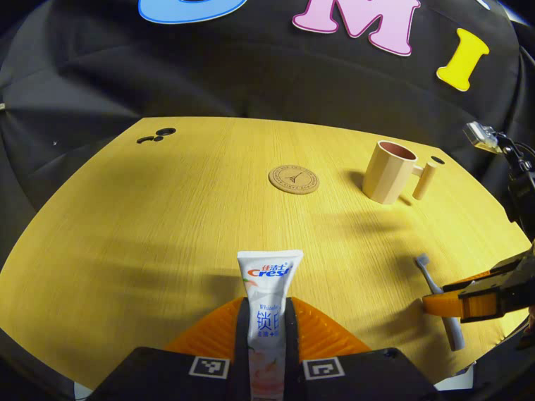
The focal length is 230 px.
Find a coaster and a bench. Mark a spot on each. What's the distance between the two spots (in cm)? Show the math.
Coaster: at (293, 179), depth ≈ 41.1 cm
Bench: at (151, 225), depth ≈ 28.1 cm
Gap across the image ≈ 22.4 cm
Depth gap = 41.1 − 28.1 = 13.0 cm
Distance = √(gap across the image² + depth gap²) = √(22.4² + 13.0²) = 25.9 cm
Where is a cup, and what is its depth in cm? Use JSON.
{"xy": [389, 172], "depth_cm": 33.9}
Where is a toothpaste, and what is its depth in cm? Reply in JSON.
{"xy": [268, 309], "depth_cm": 11.7}
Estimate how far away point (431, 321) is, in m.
0.19
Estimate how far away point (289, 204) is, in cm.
35.2
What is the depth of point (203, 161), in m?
0.43
